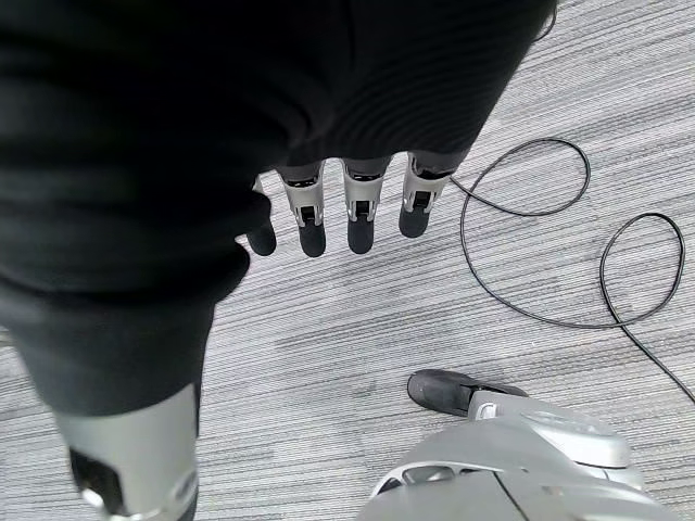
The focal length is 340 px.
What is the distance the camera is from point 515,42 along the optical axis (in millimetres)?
66

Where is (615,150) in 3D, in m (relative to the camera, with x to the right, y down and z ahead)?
(0.493, -0.222, 0.591)

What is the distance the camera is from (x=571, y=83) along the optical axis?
0.621 meters

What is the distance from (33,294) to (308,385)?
0.666 meters

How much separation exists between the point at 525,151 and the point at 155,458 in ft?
2.423

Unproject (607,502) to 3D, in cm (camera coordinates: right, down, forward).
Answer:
(13.2, 10.7, 16.2)

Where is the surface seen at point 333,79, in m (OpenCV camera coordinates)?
(0.001, -0.034, 0.059)

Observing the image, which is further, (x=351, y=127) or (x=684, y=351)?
(x=684, y=351)

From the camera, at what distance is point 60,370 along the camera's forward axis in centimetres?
5.3

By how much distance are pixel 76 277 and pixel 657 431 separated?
76.4cm

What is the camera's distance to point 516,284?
60.2 cm

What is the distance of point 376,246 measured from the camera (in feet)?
2.183

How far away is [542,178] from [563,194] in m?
0.045

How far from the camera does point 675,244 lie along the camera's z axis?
0.554 meters

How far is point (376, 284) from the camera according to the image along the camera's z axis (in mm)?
657

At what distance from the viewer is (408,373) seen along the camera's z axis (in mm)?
626

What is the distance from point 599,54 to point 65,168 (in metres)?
0.871

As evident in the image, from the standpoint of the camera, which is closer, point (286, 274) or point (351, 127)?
point (351, 127)

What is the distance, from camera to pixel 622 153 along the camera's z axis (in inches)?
23.16

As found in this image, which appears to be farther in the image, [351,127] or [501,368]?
[501,368]

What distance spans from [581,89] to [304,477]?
34.86 inches
